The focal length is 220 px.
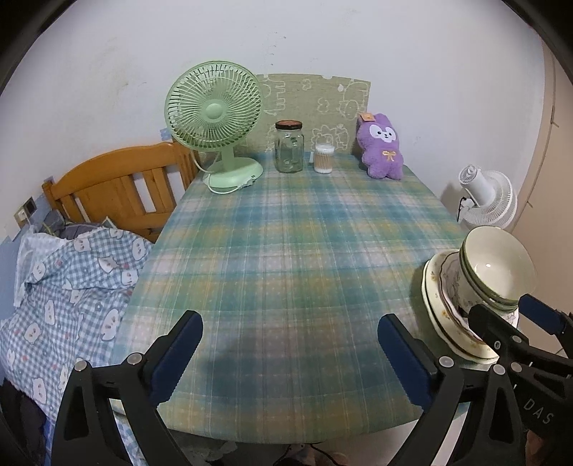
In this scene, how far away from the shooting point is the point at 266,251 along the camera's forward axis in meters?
0.37

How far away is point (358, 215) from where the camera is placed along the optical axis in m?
0.45

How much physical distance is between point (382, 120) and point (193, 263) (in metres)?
0.66

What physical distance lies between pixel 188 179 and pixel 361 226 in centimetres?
59.0

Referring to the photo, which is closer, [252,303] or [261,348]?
[261,348]

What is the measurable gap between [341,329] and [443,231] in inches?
13.87

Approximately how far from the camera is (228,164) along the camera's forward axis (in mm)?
556

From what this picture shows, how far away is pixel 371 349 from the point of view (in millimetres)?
246

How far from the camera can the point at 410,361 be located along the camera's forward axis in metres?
0.07

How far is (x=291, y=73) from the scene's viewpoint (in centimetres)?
49.3

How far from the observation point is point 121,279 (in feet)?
1.84

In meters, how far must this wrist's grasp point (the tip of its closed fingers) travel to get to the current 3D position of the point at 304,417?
0.16

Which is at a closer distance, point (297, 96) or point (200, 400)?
point (200, 400)

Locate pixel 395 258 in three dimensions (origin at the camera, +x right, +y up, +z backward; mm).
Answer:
(188, -16, -358)

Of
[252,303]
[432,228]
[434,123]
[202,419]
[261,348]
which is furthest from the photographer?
[434,123]

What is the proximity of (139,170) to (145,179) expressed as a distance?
45mm

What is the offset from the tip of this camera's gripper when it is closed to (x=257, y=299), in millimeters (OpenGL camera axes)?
(-44, -35, -174)

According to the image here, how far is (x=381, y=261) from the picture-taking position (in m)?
0.35

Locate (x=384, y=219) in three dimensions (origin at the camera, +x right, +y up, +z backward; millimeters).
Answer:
(204, 64, -439)

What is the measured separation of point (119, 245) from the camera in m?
0.69

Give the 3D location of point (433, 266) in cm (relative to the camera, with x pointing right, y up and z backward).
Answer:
(22.3, -2.6, -28.7)

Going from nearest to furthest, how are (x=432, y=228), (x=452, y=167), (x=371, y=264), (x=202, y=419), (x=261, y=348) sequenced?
(x=202, y=419) → (x=261, y=348) → (x=371, y=264) → (x=432, y=228) → (x=452, y=167)

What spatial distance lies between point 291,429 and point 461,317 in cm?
25.0

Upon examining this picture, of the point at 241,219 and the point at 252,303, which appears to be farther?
the point at 241,219

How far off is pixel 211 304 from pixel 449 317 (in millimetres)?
332

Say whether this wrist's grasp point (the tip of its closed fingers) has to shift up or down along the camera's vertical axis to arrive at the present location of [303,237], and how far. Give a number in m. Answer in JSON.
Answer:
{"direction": "up", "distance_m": 0.057}

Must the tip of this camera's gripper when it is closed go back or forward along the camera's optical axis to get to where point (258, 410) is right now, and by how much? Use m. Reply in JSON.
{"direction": "forward", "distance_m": 0.065}
